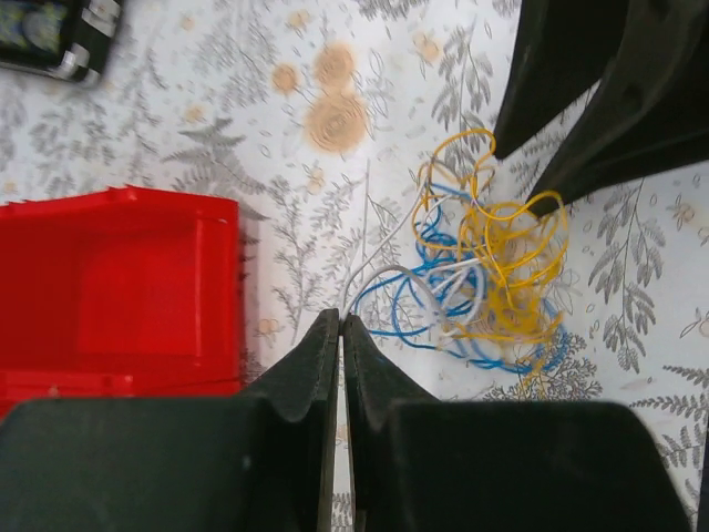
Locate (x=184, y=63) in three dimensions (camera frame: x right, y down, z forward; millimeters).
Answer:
(-131, -167, 349)

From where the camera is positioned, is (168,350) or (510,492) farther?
(168,350)

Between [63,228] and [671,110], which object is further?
[63,228]

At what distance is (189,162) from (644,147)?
299 millimetres

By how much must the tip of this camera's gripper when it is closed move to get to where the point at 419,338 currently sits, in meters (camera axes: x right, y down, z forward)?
(0.049, 0.026, 0.130)

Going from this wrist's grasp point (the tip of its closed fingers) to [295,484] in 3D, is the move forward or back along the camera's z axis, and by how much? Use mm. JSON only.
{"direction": "back", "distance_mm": 99}

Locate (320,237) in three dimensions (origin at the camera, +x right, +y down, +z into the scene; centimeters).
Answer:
(-1.7, -2.3, 30.4)

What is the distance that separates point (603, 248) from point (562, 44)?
0.131 meters

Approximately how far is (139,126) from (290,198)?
156 millimetres

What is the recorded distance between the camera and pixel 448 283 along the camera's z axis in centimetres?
27.3

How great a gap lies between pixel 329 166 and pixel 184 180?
0.398 ft

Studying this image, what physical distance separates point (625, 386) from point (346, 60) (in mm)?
274

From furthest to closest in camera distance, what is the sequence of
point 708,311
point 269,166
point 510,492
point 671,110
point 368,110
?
1. point 269,166
2. point 368,110
3. point 708,311
4. point 671,110
5. point 510,492

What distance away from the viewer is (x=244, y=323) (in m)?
0.318

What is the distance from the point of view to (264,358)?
31.1 centimetres

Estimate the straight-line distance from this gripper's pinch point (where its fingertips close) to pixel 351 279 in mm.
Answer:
144

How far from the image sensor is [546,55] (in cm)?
16.9

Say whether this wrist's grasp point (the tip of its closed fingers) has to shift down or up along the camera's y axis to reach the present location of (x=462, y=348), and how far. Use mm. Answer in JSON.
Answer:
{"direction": "down", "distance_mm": 31}

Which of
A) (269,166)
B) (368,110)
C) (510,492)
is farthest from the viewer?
(269,166)

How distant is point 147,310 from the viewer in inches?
13.45

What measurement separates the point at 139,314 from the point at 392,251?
0.685 feet

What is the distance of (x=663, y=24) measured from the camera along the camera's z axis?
0.106 meters

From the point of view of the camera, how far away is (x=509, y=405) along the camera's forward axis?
34 mm

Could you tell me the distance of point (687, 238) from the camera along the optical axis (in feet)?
0.784

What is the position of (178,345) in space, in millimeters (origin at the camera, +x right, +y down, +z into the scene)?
(-127, 57, 330)

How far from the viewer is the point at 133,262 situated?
0.349 metres

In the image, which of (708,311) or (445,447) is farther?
(708,311)
